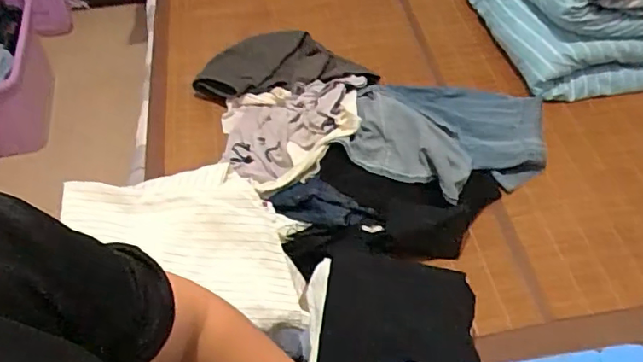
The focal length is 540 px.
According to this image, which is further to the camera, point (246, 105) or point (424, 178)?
point (246, 105)

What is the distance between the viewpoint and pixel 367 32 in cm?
164.7

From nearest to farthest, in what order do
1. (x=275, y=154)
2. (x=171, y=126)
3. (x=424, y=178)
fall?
(x=424, y=178) < (x=275, y=154) < (x=171, y=126)

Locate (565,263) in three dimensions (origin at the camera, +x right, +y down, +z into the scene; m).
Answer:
(0.490, 0.165, 1.091)

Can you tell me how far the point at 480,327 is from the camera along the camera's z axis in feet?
3.356

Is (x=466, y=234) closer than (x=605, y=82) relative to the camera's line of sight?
Yes

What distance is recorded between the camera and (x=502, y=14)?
1.508 m

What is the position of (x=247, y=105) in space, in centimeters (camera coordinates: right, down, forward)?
(-18.8, -19.2, 138.4)

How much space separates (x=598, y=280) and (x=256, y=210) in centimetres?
72.1

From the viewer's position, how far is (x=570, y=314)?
103.0cm

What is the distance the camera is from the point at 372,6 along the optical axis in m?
1.712

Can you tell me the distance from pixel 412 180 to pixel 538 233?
292 millimetres

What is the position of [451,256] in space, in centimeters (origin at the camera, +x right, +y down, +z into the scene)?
(26.8, 15.6, 112.1)

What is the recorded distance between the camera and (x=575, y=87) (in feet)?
4.560

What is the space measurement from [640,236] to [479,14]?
792 mm

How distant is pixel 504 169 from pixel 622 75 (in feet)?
1.545

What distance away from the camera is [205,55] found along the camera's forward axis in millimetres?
1575

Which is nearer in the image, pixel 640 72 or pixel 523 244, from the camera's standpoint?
pixel 523 244

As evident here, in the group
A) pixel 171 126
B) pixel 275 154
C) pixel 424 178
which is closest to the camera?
pixel 424 178

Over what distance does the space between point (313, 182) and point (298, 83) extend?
0.353 meters

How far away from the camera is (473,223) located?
114.8 cm

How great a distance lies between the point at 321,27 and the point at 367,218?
2.693ft

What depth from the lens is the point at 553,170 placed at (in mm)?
1260
